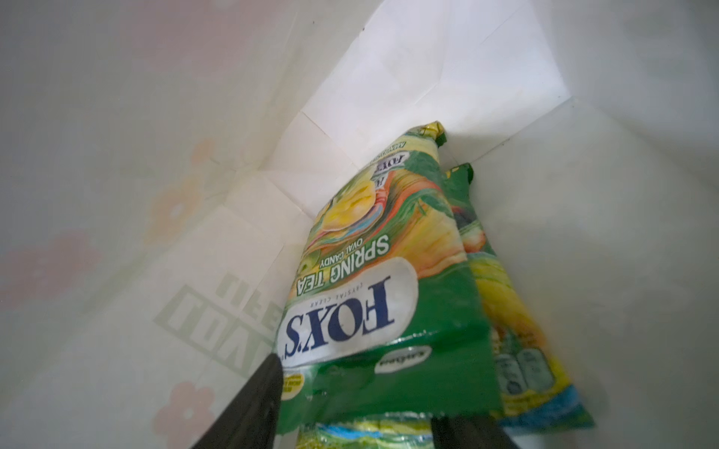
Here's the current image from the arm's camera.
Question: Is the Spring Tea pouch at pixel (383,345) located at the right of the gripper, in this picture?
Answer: Yep.

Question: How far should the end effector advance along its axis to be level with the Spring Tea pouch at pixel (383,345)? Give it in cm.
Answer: 0.9

